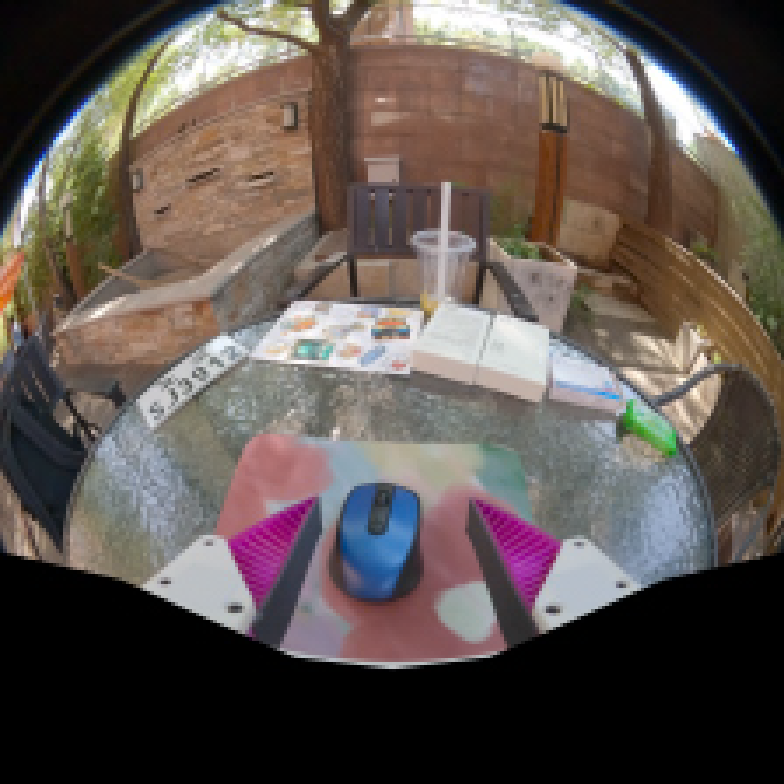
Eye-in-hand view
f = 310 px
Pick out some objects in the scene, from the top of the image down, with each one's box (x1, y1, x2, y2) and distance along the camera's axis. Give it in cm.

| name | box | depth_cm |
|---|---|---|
| dark patio chair | [280, 182, 539, 322] | 91.4 |
| stone planter box | [52, 210, 318, 368] | 153.9 |
| clear plastic cup | [410, 228, 476, 318] | 39.2 |
| stone planter box | [480, 238, 578, 332] | 135.5 |
| printed paper menu | [252, 301, 424, 374] | 40.4 |
| white box | [413, 301, 494, 385] | 34.3 |
| white box | [476, 315, 550, 402] | 32.3 |
| white license plate | [136, 336, 248, 430] | 35.9 |
| white box | [550, 357, 623, 413] | 29.8 |
| colorful mouse pad | [217, 434, 532, 662] | 16.4 |
| blue computer mouse | [329, 483, 424, 602] | 17.1 |

